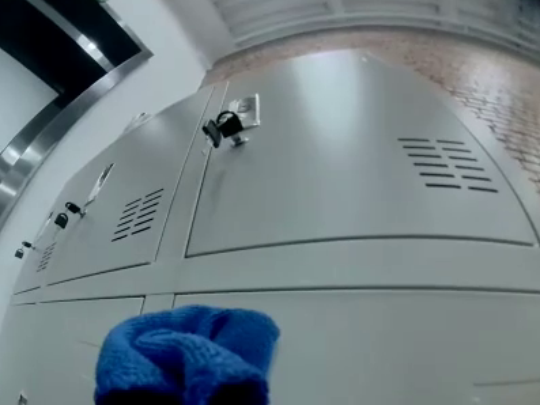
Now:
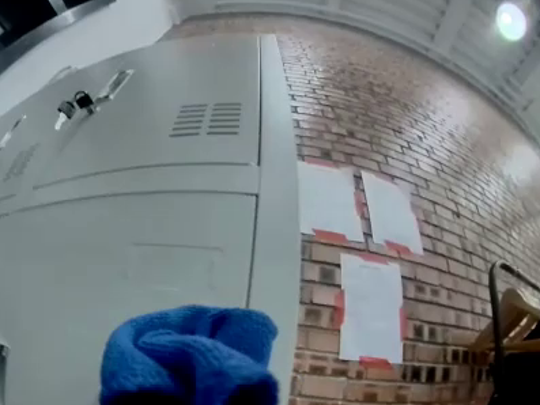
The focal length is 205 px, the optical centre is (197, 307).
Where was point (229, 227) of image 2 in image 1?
out of view
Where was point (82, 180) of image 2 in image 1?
[315, 247]
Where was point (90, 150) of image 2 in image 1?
[291, 193]
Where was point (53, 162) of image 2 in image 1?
[213, 211]
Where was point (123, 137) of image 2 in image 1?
[347, 177]
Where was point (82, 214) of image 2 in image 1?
[358, 321]
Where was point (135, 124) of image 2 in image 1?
[350, 156]
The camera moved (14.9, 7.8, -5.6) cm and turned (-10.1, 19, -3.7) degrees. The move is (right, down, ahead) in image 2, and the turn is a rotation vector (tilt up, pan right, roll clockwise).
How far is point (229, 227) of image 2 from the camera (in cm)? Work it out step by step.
Same point in image 1: out of view, so can't triangulate
Estimated depth ~ 13.3 cm
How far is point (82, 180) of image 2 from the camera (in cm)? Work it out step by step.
Same point in image 1: (315, 247)
Lens distortion: too large to triangulate
Estimated depth ~ 17.1 cm
